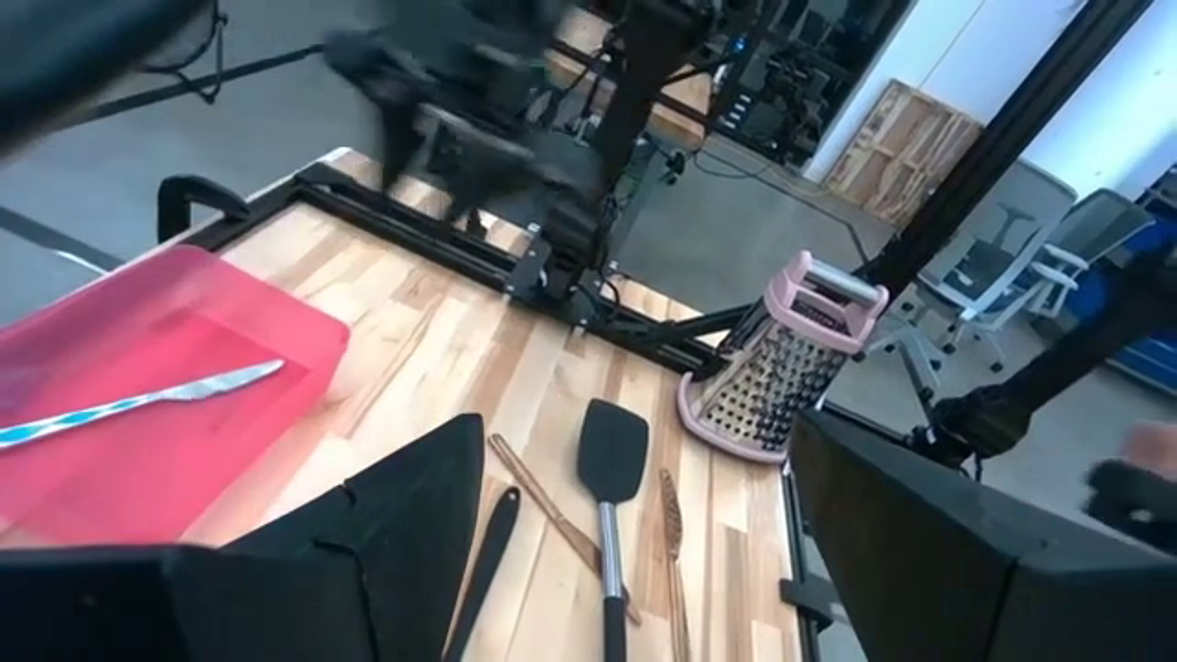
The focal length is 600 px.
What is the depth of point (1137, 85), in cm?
373.0
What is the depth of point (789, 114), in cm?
204.7
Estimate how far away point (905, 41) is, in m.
4.54
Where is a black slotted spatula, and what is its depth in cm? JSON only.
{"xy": [615, 431], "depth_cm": 68.8}
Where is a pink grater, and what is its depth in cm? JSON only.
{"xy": [786, 350], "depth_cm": 67.1}
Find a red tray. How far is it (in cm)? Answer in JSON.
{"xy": [116, 480], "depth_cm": 44.4}
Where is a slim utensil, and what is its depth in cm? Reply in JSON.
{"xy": [230, 379], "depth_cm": 54.6}
